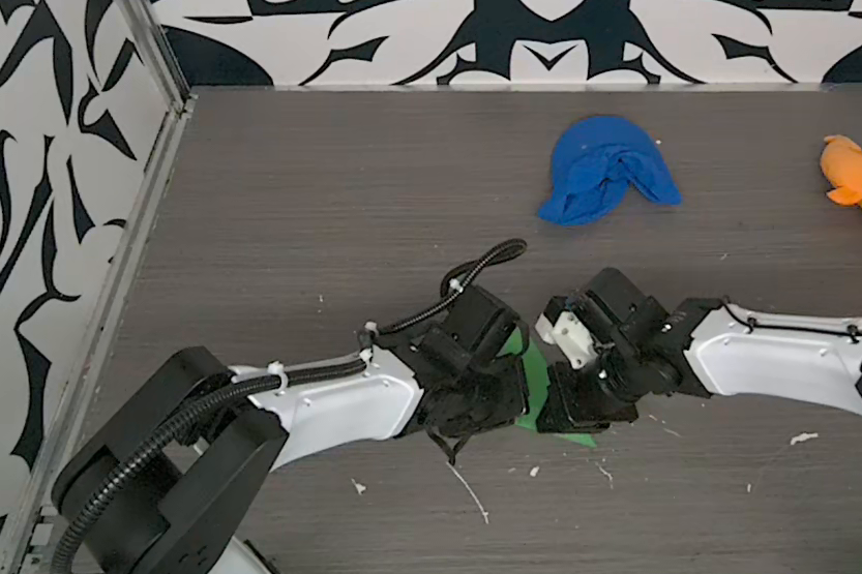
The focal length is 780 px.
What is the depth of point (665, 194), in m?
1.087
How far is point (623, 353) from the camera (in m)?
0.732
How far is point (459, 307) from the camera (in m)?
0.730
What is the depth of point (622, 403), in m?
0.784
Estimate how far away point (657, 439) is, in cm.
89.6
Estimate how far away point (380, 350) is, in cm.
65.7
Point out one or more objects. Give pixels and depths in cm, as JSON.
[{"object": "blue crumpled cloth", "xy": [591, 169], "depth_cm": 106.8}]
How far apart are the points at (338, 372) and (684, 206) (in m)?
0.644
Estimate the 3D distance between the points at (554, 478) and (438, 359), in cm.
24.2
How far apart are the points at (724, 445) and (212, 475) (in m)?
0.616
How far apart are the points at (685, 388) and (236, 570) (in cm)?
38.5
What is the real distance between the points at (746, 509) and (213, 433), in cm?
59.5
